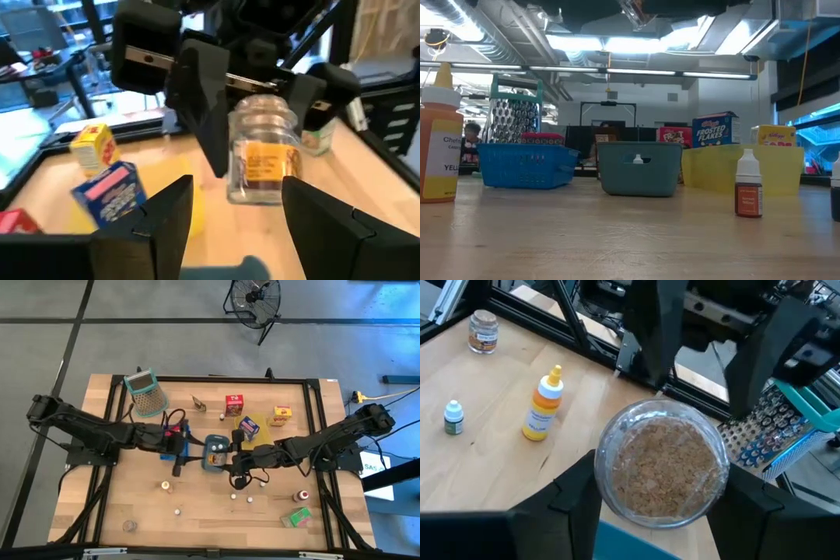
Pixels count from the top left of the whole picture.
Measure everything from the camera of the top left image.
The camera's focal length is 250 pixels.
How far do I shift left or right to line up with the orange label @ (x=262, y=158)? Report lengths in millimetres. My estimate is 14 millimetres right.
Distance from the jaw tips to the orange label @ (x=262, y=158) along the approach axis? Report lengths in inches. That'd be 0.7 inches.
